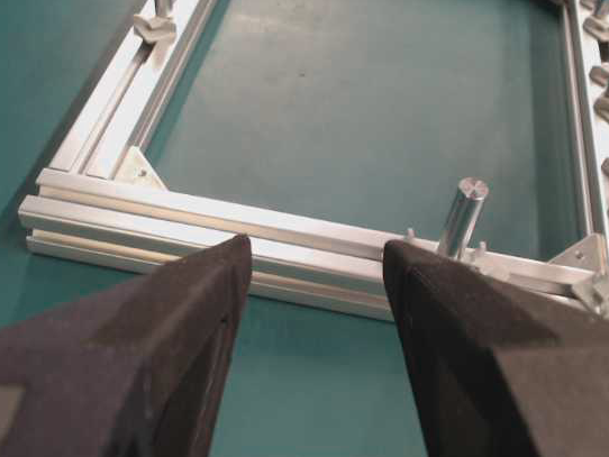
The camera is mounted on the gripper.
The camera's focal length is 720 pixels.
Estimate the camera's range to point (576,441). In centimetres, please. about 6.6cm
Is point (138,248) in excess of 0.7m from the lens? no
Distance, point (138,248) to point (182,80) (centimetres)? about 14.5cm
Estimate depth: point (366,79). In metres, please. about 0.459m
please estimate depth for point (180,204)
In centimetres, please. about 34.0cm
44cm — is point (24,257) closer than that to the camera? yes
